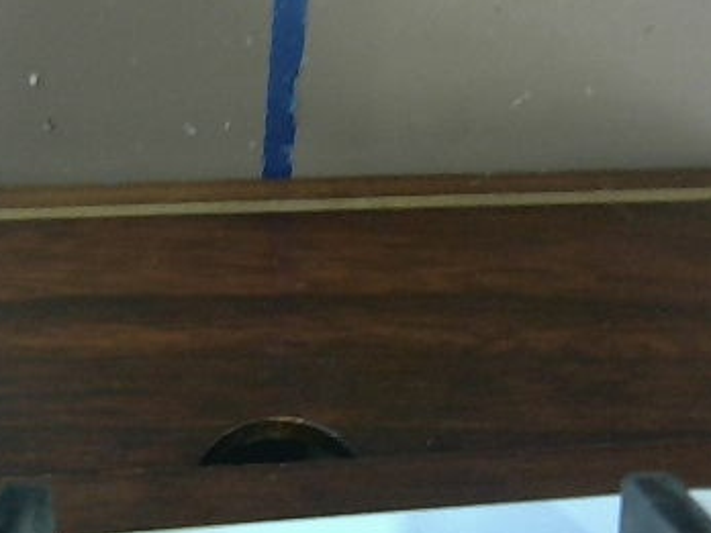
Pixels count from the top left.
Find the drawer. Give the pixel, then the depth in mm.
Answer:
x=248, y=337, 252 millimeters
